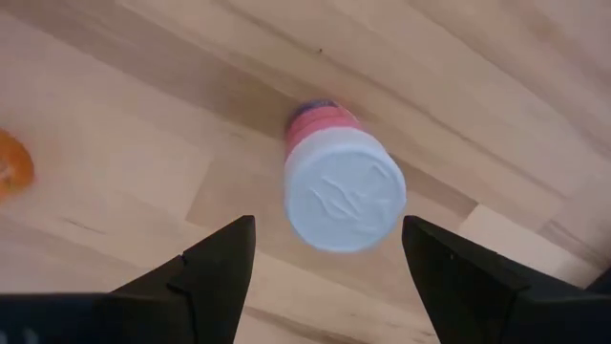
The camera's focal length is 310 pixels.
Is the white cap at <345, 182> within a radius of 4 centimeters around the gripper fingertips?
yep

